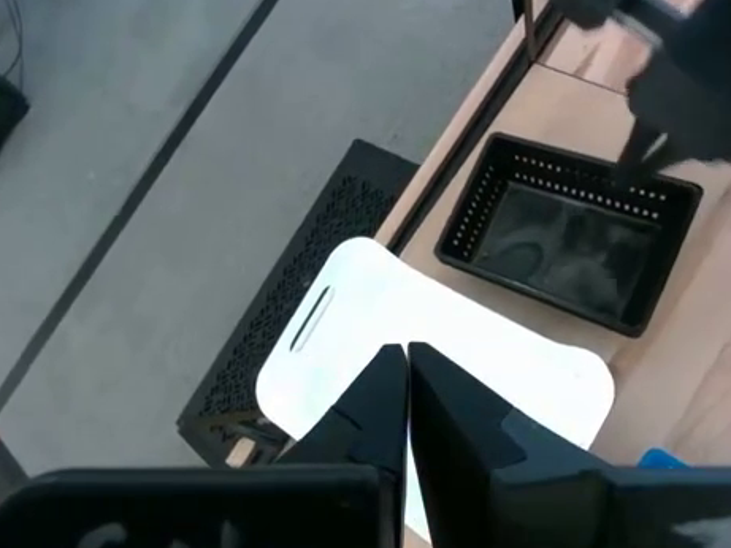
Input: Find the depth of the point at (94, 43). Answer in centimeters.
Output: roughly 224.6 centimeters
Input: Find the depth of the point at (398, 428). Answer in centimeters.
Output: roughly 6.8 centimeters
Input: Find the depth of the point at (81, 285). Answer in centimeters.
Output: roughly 186.1 centimeters
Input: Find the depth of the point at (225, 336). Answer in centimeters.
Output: roughly 158.1 centimeters
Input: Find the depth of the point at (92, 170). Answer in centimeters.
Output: roughly 201.6 centimeters
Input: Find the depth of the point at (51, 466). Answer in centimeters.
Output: roughly 167.6 centimeters
